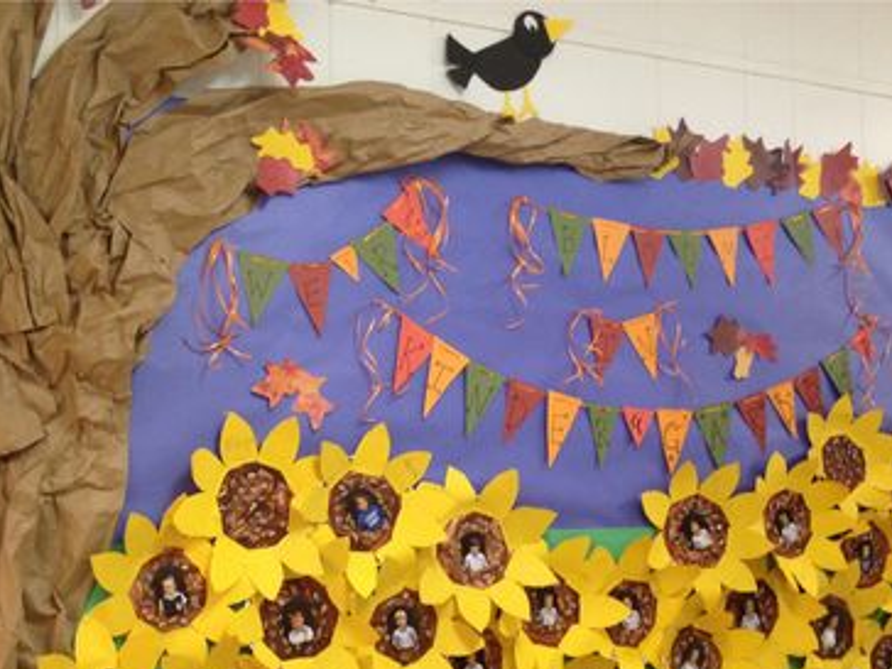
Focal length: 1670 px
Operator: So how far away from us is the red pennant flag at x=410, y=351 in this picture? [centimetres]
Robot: I'd estimate 269.8 centimetres.
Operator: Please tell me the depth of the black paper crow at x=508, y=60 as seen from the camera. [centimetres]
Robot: About 279.5 centimetres from the camera.
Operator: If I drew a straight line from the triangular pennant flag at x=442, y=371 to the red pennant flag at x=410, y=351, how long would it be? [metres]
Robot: That's roughly 0.064 metres.
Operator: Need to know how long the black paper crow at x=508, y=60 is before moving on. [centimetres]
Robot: I'd guess 22.0 centimetres.
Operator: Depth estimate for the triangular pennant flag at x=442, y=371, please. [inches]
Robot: Roughly 107.0 inches from the viewpoint.
